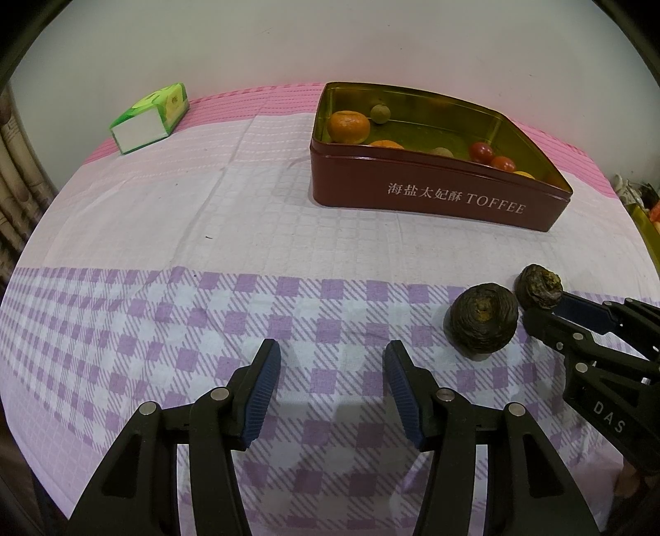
Input: How far is pixel (293,210) from where the picture was taken? I need it in millimetres. Tell me briefly.
Output: Depth: 180 millimetres.
Input: Give the 3D distance separating pixel (432,297) and pixel (457,326). I need it in millimetres. Tell me briefly.
Output: Looks like 28 millimetres.
Input: Pixel (195,445) — depth? I need it in millimetres. Tell me briefly.
Output: I'd say 51 millimetres.
Input: What distance separates pixel (457,326) from the camera? I need it in millimetres. Tell me briefly.
Output: I'd say 119 millimetres.
Input: Depth comparison between pixel (456,115) and pixel (432,297): which is farther? Tell me briefly.
Output: Looks like pixel (456,115).
Input: Does pixel (305,167) appear closer to the camera than pixel (257,258) in this picture?
Output: No.
